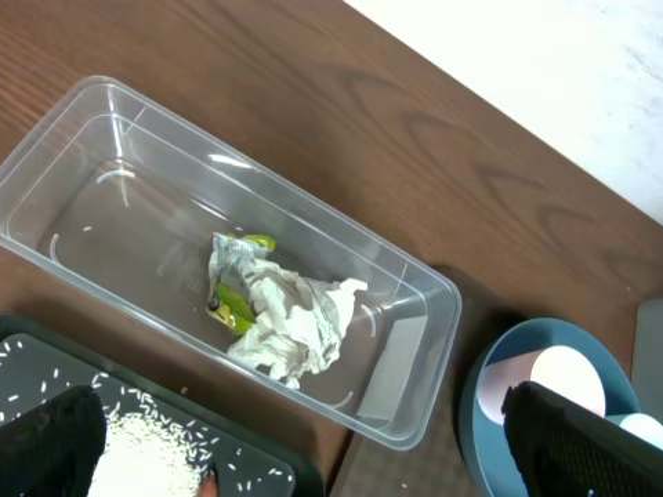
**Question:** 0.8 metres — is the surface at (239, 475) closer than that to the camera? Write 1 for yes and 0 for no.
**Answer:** 1

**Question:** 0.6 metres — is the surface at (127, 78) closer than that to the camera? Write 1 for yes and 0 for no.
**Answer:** 1

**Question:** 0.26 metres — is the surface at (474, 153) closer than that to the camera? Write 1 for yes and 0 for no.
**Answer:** 0

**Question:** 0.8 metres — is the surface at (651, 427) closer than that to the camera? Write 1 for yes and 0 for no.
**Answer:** 1

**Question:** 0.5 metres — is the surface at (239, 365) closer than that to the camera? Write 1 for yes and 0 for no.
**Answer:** 1

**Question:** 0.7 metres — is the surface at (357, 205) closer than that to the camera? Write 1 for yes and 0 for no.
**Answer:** 1

